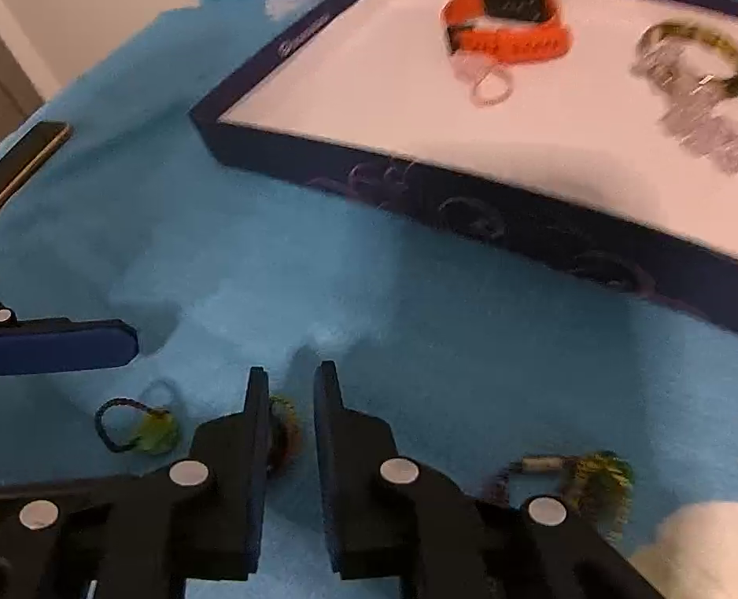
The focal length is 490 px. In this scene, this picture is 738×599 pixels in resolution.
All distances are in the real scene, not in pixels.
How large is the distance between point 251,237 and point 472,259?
8.8 cm

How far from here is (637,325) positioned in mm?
127

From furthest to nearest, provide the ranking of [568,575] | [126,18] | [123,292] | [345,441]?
[126,18] > [123,292] > [345,441] > [568,575]

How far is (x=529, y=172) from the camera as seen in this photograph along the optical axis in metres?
0.169

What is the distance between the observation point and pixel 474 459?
0.120 m

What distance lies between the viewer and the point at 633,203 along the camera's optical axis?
0.490 ft

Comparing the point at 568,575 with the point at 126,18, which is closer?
the point at 568,575

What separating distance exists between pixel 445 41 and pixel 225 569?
10.01 inches

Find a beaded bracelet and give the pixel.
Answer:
[573, 477]

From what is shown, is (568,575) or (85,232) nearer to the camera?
(568,575)

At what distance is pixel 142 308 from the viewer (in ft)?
0.593

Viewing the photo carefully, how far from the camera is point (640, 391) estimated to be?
0.117m

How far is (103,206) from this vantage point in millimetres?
234

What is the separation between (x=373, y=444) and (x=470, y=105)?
0.162m

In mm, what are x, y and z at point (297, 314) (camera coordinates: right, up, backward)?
(-24, -5, -161)

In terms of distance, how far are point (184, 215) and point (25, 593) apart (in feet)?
0.612

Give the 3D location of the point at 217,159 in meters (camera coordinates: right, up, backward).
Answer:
(-0.073, 0.069, -0.220)

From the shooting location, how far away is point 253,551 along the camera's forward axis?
0.068 metres

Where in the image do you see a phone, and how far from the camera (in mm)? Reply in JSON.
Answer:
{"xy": [3, 189], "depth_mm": 280}
